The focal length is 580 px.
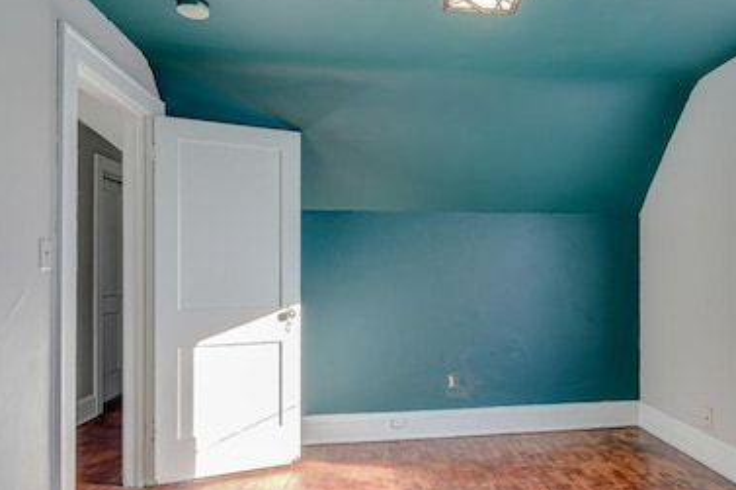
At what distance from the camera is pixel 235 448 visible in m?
3.32

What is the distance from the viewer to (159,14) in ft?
9.00

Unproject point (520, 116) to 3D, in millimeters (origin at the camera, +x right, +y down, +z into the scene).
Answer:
(932, -778, 3456)

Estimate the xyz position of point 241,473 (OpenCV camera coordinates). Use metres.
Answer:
(-0.69, 1.29, 3.33)

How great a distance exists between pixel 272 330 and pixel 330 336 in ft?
2.03

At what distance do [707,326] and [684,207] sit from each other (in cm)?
77

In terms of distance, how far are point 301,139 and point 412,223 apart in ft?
3.03

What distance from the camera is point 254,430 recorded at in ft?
11.1

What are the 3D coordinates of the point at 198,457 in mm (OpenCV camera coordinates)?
(-894, 1156, 3248)

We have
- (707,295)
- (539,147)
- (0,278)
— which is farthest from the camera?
(539,147)

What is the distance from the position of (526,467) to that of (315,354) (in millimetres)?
1555

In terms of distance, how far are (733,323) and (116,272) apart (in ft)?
16.0

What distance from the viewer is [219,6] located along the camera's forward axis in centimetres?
262

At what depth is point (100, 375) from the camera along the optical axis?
5.03m

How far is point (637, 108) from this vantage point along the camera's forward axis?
11.1 ft

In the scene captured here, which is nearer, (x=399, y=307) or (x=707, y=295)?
(x=707, y=295)

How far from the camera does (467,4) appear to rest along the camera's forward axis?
2360 mm

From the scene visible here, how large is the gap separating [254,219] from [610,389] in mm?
2701

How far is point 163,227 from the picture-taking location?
10.7 ft

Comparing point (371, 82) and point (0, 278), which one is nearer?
point (0, 278)

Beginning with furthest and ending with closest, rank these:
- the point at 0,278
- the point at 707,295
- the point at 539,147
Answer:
the point at 539,147 → the point at 707,295 → the point at 0,278

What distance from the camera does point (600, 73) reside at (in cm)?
311

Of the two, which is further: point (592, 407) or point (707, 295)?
point (592, 407)
